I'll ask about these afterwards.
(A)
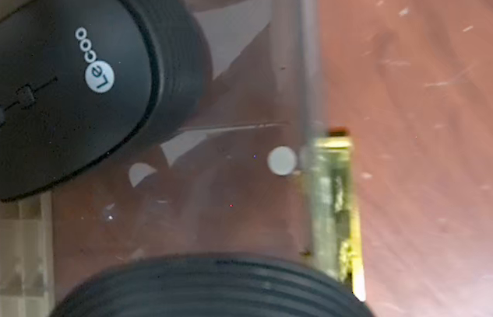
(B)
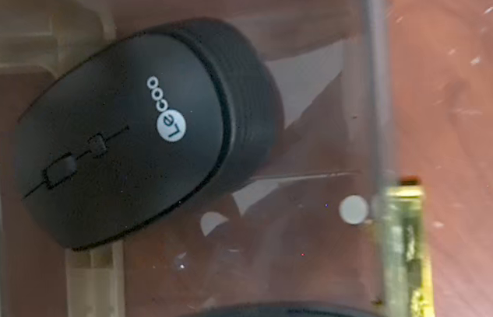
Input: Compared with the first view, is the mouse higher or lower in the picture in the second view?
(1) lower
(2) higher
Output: 1
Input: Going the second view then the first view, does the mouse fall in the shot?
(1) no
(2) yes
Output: 1
